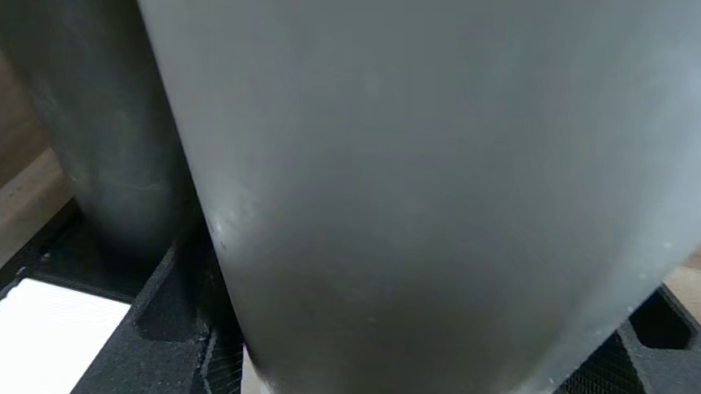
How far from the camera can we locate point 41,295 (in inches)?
7.07

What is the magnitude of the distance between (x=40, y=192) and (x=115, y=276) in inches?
3.85

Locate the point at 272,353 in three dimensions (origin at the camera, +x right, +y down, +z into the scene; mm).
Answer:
(-12, 25, 83)

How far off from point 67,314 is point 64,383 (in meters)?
0.02

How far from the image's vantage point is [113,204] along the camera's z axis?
0.17 metres

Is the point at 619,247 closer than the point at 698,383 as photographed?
Yes

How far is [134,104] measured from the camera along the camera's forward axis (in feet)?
0.48

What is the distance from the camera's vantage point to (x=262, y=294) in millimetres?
72

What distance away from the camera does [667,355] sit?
0.08m

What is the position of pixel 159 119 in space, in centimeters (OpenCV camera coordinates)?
(-5.7, -2.3, 15.6)

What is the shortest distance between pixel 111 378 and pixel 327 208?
0.04 metres

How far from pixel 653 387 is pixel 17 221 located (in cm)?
25.7

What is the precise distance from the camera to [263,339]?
0.08 metres

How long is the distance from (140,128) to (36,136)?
0.14m

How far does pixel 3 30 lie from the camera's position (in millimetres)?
136

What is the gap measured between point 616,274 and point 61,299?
178 mm

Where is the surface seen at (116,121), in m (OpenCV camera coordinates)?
(-0.067, -0.021, 0.150)

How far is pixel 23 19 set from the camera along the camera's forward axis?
13.1cm

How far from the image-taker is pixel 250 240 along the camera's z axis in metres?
0.06

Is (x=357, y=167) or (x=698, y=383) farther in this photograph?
(x=698, y=383)
